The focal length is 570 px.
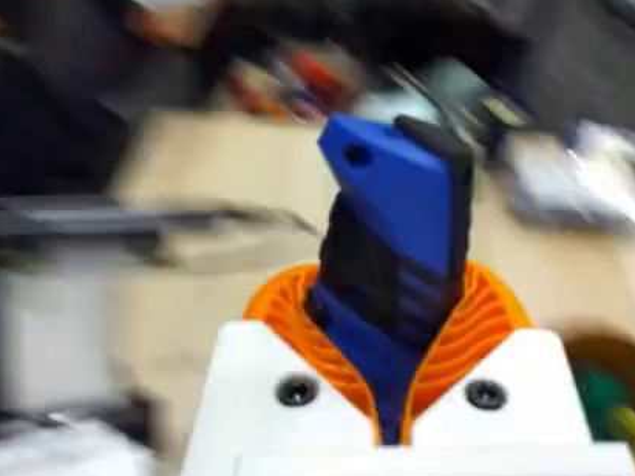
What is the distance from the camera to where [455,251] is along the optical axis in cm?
14.6

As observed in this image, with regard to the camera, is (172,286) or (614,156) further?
(614,156)

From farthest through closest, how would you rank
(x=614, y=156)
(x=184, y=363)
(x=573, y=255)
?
(x=614, y=156)
(x=573, y=255)
(x=184, y=363)

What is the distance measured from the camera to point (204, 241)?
2.306 ft

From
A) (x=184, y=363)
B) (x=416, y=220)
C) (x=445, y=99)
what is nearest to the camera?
(x=416, y=220)

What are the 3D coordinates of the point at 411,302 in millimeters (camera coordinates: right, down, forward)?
(26, 18, 153)

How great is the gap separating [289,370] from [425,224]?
0.05 m

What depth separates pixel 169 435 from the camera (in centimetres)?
54.0

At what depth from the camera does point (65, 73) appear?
0.92 metres

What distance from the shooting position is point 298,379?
0.394 ft

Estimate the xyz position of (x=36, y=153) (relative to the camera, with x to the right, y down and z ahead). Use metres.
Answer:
(-0.392, -0.119, 0.835)

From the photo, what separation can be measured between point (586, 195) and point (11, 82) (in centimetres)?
91.1

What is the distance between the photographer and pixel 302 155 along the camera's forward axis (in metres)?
0.83

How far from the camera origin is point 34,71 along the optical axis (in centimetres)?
97.4

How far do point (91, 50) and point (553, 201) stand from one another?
2.395 feet

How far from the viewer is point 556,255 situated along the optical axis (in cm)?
72.4

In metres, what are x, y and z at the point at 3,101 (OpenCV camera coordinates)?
(-0.482, -0.212, 0.924)

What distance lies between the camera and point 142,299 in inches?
25.30

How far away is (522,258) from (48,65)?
0.79 m

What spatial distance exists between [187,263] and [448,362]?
58.1 cm

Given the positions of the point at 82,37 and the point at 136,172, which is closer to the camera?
the point at 136,172

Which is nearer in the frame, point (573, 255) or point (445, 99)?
point (573, 255)

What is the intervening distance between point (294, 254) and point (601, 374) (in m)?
0.37
